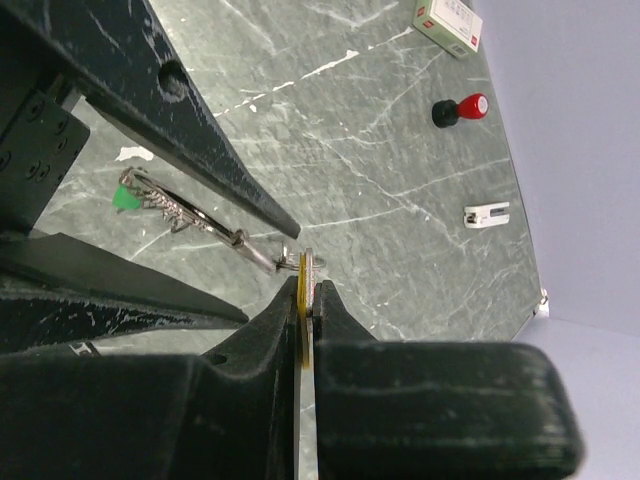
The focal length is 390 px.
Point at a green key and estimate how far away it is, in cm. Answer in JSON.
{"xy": [125, 200], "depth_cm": 36.2}
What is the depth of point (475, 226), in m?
0.644
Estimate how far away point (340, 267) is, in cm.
51.4
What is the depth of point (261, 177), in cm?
44.2
